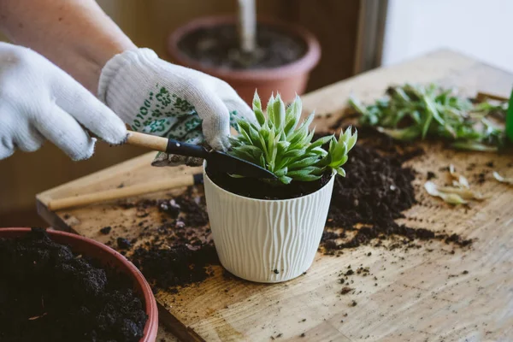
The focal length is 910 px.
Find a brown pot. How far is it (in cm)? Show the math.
Pixel: (253, 78)
Edges: (168, 44), (308, 74)
Size in the image = √((308 − 168)² + (74 − 44)²) = 143 px
Real size ≈ 24.9 cm
Depth = focal length × real size / size in the image = 910 × 24.9 / 143 = 158.5 cm
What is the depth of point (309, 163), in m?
0.900
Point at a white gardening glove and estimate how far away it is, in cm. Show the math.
Pixel: (170, 102)
Edges: (102, 74), (254, 119)
Size in the image = √((254 − 102)² + (119 − 74)²) = 159 px
Real size ≈ 17.1 cm
Depth = focal length × real size / size in the image = 910 × 17.1 / 159 = 97.9 cm
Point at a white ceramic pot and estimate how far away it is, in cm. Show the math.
Pixel: (267, 232)
Edges: (210, 227), (321, 233)
Size in the image = √((321 − 210)² + (233 − 227)²) = 111 px
Real size ≈ 11.2 cm
Depth = focal length × real size / size in the image = 910 × 11.2 / 111 = 91.8 cm
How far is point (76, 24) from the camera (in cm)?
105.2
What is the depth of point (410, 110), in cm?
120.6
